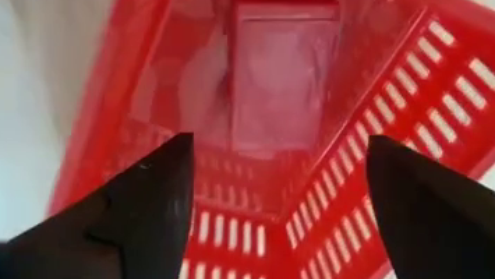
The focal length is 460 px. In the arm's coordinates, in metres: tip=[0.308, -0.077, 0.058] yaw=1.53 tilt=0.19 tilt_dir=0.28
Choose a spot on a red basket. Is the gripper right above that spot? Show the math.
Red basket: pixel (448, 74)
Going straight down, the gripper lands at: (262, 52)
Error right in the picture ≈ 0.060 m
Error up in the picture ≈ -0.003 m
Picture right, in the arm's axes = (cos(yaw), sin(yaw)) = (cos(1.53), sin(1.53)) = (0.041, 0.999)
Picture up, in the arm's axes = (-sin(yaw), cos(yaw)) = (-0.999, 0.041)
Move = error right × picture right + error up × picture up = 0.060 × (0.041, 0.999) + (-0.003) × (-0.999, 0.041) = (0.005, 0.060) m
New position = tip + move = (0.308, -0.077) + (0.005, 0.060) = (0.313, -0.017) m
Distance to move = √(0.005² + 0.060²) = 0.060 m
Lined up (within 0.02 m)? 0.060 ≥ 0.02, so no
